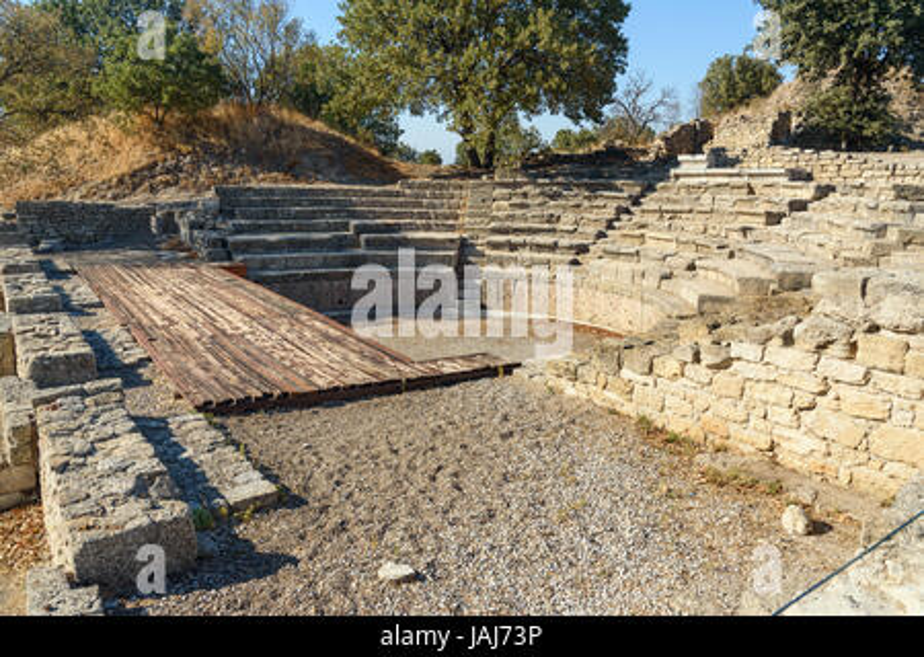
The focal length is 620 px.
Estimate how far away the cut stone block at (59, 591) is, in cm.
274.9
